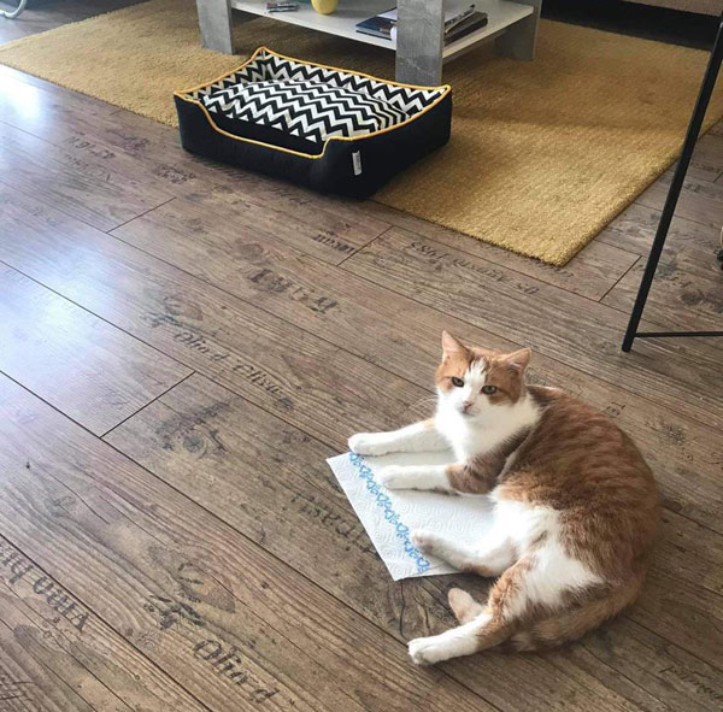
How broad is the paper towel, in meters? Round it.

0.2 meters

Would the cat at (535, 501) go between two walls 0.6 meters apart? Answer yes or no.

Yes

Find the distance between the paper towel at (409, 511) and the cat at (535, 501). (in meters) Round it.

0.2 meters

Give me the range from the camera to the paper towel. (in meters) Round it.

1.6 meters

